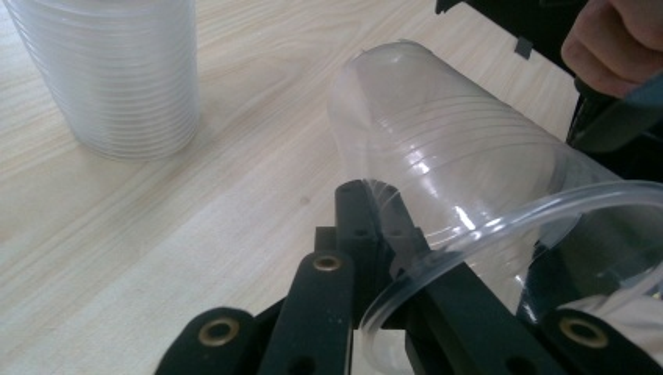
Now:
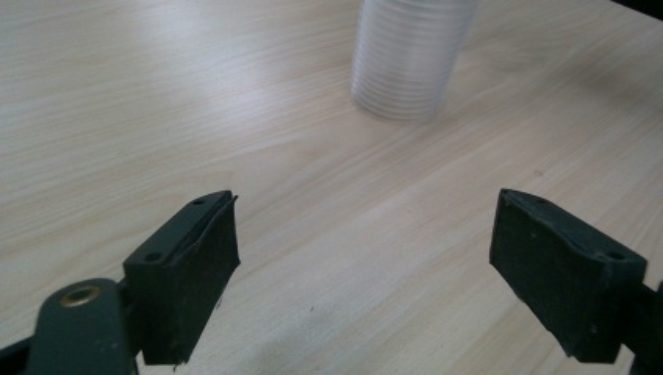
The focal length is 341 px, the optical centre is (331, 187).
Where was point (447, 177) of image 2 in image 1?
[199, 229]
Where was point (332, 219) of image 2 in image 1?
[21, 339]
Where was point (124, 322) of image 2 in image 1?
on the gripper
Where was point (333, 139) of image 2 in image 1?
[37, 203]
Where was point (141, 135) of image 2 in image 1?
out of view
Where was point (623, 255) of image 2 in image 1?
on the gripper
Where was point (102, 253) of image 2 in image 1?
out of view
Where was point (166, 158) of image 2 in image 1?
out of view
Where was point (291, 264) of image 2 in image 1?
out of view
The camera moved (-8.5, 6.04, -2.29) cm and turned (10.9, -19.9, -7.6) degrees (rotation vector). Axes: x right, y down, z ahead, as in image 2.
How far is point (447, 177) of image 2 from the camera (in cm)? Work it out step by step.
Match in image 1: (199, 229)
Lens distortion: small
Corrected for the turn = (199, 229) rotated by (-10.9, 19.9, 7.6) degrees = (313, 282)
Shift in x = 313 - 447 = -134 px
Pixels from centre = 313 - 331 = -18 px
Depth = (focal length * move right - pixels from centre * move ahead) / shift = (341 * (-8.5) - (-18) * (-2.29)) / (-134) = (-2898.5 - 41.22) / (-134) = -2939.72 / (-134) = 21.9 cm
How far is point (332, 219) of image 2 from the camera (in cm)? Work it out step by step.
Match in image 1: (21, 339)
Lens distortion: small
Corrected for the turn = (21, 339) rotated by (-10.9, 19.9, 7.6) degrees = (158, 349)
Shift in x = 158 - 332 = -174 px
Pixels from centre = 158 - 331 = -173 px
Depth = (focal length * move right - pixels from centre * move ahead) / shift = (341 * (-8.5) - (-173) * (-2.29)) / (-174) = (-2898.5 - 396.17) / (-174) = -3294.67 / (-174) = 18.9 cm
